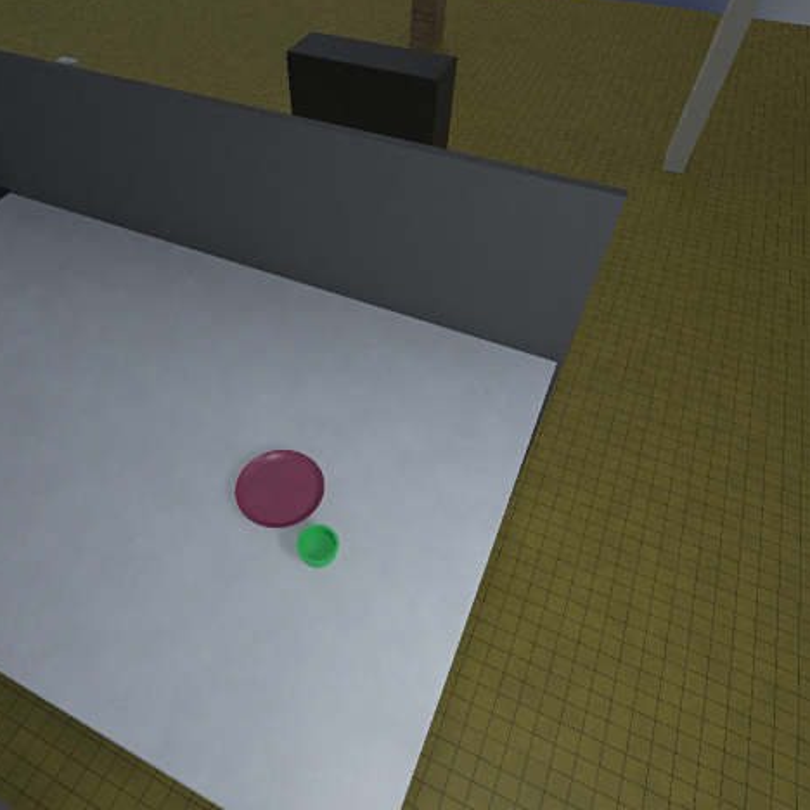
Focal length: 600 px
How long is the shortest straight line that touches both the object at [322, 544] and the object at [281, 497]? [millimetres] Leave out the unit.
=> 17
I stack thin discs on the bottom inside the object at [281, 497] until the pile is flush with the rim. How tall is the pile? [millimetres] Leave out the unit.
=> 8
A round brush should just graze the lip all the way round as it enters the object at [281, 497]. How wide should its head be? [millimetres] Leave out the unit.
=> 135
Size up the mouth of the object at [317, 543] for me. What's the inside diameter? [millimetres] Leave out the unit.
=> 51
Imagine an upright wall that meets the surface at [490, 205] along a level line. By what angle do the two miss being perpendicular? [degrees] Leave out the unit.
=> 90
